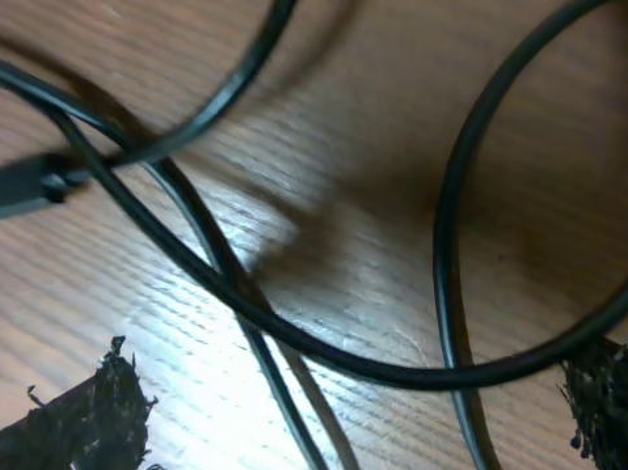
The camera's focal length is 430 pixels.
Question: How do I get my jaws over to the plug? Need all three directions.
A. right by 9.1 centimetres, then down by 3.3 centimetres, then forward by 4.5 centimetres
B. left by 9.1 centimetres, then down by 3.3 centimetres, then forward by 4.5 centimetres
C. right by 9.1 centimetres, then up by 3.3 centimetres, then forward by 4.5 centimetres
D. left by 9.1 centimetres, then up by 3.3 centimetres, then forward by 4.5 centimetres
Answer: D.

